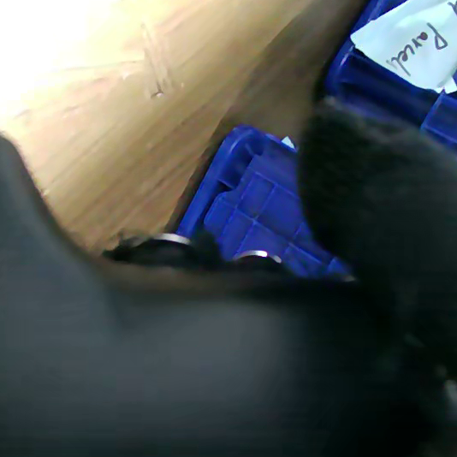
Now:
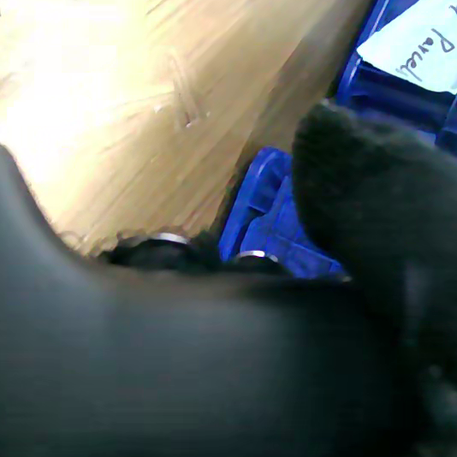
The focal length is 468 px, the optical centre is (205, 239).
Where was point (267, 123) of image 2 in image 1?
[248, 100]
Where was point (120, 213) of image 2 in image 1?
[82, 173]
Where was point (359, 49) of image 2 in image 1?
[354, 35]
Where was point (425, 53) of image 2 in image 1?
[418, 47]
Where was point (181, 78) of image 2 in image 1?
[154, 47]
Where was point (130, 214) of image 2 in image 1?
[93, 175]
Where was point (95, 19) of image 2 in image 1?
out of view
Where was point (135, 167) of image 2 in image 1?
[100, 130]
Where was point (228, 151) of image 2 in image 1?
[203, 124]
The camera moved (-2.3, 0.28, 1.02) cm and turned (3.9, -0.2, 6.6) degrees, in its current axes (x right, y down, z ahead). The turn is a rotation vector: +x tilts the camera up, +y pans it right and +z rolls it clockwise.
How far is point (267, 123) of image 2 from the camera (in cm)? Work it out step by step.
Match in image 1: (248, 100)
Lens distortion: small
Corrected for the turn = (248, 100) rotated by (-3.9, 0.2, -6.6) degrees = (235, 130)
Shift in x = 235 − 267 = -32 px
Pixels from centre = 235 − 205 = 30 px
Depth = (focal length × move right − pixels from centre × move ahead) ÷ shift = (468 × (-2.3) − 30 × 1.02) ÷ (-32) = (-1076.4 − 30.6) ÷ (-32) = -1107 ÷ (-32) = 34.6 cm
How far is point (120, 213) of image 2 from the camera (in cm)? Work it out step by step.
Match in image 1: (82, 173)
Lens distortion: small
Corrected for the turn = (82, 173) rotated by (-3.9, 0.2, -6.6) degrees = (80, 220)
Shift in x = 80 − 120 = -40 px
Pixels from centre = 80 − 205 = -125 px
Depth = (focal length × move right − pixels from centre × move ahead) ÷ shift = (468 × (-2.3) − (-125) × 1.02) ÷ (-40) = (-1076.4 − (-127.5)) ÷ (-40) = -948.9 ÷ (-40) = 23.7 cm
